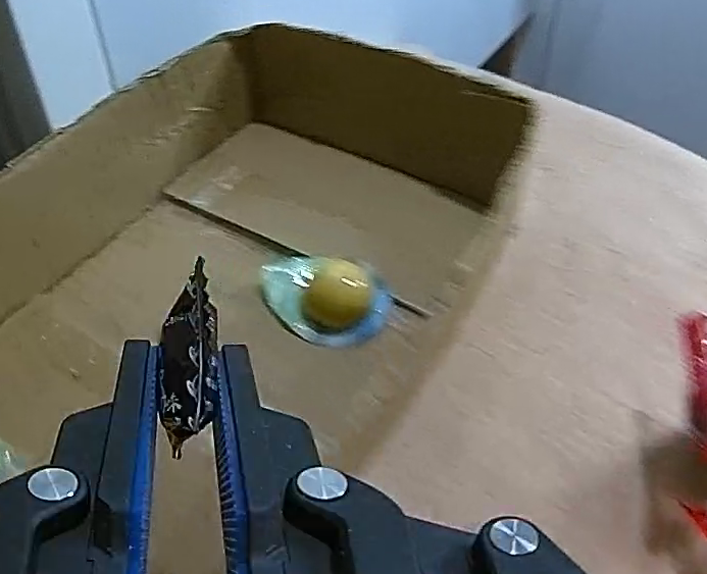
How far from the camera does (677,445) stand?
216mm

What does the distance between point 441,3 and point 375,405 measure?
0.456 m

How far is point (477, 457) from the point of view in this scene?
0.215 metres

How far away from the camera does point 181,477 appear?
18.8 centimetres

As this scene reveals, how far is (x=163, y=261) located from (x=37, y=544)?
215 mm

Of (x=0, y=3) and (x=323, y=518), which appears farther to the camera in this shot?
(x=0, y=3)

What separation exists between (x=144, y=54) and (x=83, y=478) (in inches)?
9.62

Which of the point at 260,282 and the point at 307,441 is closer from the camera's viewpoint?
the point at 307,441

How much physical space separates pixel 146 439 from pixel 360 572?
3.9cm

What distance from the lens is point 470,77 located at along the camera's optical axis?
261mm

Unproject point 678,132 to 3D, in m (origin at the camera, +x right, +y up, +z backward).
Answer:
(0.428, 0.174, -0.712)

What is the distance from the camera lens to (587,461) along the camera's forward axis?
0.701ft

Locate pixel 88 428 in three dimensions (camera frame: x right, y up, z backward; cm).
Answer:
(-3.9, -2.3, -8.9)

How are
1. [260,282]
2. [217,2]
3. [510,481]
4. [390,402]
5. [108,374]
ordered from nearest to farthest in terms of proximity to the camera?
[390,402] → [510,481] → [108,374] → [260,282] → [217,2]

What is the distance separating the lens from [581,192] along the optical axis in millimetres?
307

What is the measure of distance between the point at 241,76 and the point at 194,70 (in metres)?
0.035

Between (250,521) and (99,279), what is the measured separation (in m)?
0.212

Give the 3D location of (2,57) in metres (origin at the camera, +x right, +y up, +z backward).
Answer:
(-0.145, 0.097, -0.223)

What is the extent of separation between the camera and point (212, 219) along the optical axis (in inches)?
11.33

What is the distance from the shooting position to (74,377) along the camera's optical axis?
0.226 meters

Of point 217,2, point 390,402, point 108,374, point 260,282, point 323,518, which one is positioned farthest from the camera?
point 217,2

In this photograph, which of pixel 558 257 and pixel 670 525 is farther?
pixel 558 257

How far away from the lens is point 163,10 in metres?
0.266
